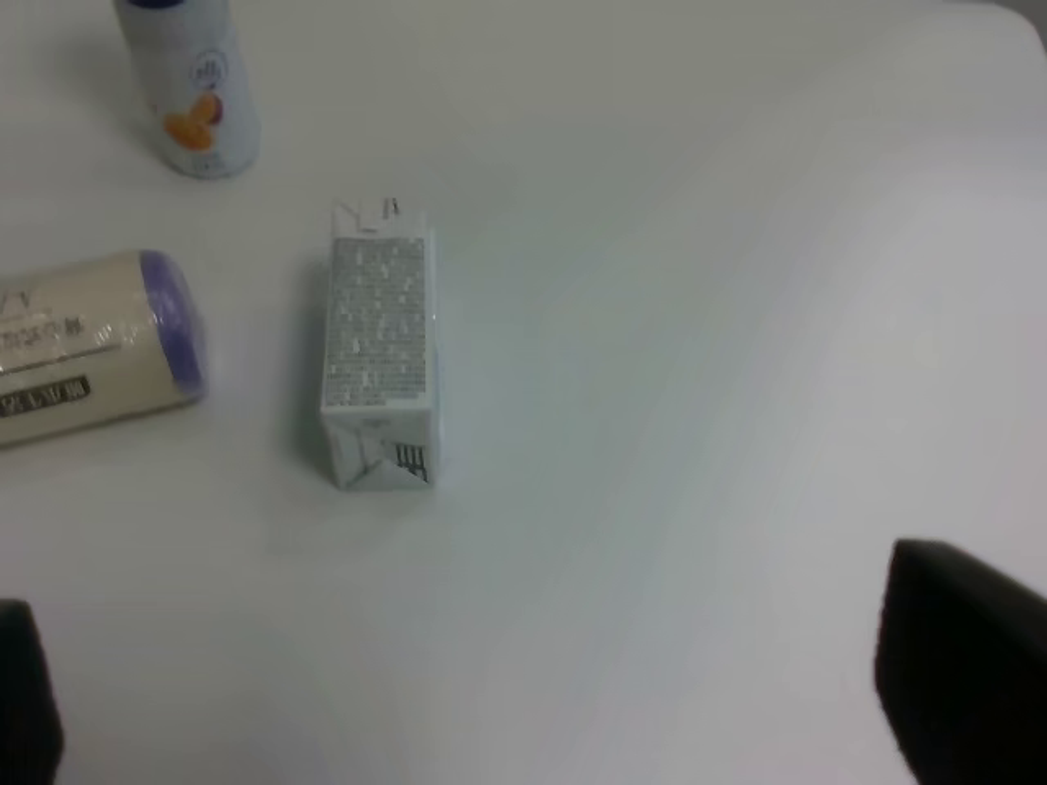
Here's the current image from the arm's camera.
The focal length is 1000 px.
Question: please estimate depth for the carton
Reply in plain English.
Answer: The carton appears at a camera distance of 376 mm.

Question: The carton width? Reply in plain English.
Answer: The width of the carton is 41 mm.

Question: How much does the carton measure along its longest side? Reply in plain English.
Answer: At its longest, the carton measures roughly 110 mm.

